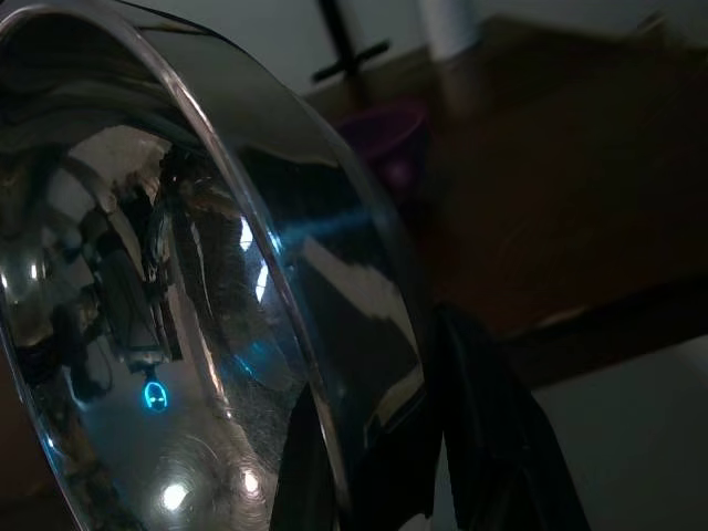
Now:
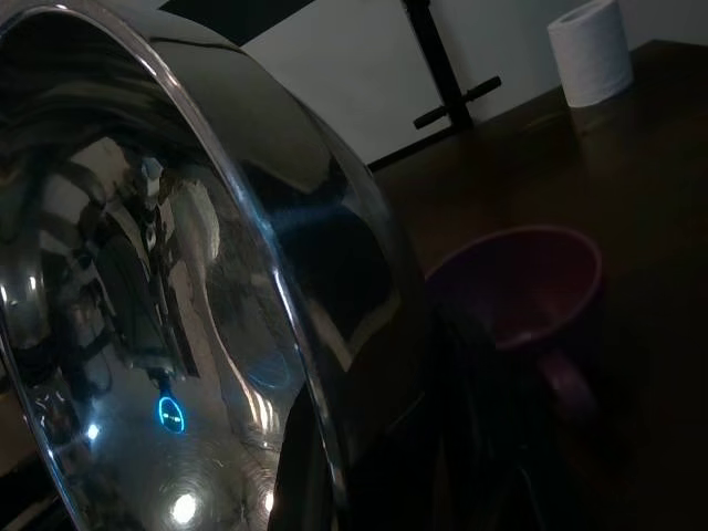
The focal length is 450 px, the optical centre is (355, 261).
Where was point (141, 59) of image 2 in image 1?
on the gripper
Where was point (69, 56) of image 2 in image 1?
on the gripper
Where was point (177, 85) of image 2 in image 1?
on the gripper
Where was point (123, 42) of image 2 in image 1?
on the gripper
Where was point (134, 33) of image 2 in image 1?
on the gripper
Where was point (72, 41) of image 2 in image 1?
on the gripper
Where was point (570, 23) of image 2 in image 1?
out of view
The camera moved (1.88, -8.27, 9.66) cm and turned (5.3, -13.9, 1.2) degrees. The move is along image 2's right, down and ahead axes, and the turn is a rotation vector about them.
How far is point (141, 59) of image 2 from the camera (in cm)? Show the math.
Same point in image 1: it moves with the camera, so can't triangulate
Depth ≈ 6.3 cm
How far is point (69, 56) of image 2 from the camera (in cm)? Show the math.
Same point in image 1: it moves with the camera, so can't triangulate
Depth ≈ 8.6 cm
